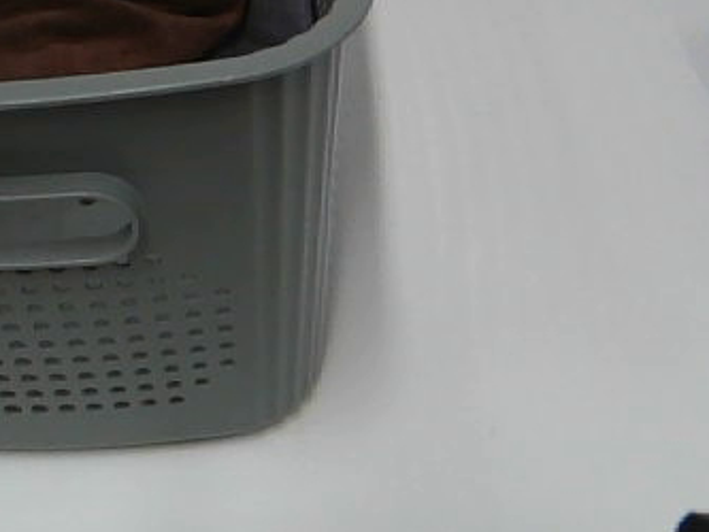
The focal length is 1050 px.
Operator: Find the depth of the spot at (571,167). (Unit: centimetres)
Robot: It's about 51.7 cm away.
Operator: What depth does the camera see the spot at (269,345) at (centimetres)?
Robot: Roughly 35.7 cm from the viewpoint.
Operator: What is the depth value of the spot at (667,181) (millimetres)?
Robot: Estimated at 512 mm.
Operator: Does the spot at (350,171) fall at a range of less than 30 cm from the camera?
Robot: No
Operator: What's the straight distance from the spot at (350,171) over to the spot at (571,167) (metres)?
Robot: Roughly 0.105 m in a straight line.
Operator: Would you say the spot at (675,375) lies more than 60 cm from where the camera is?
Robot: No
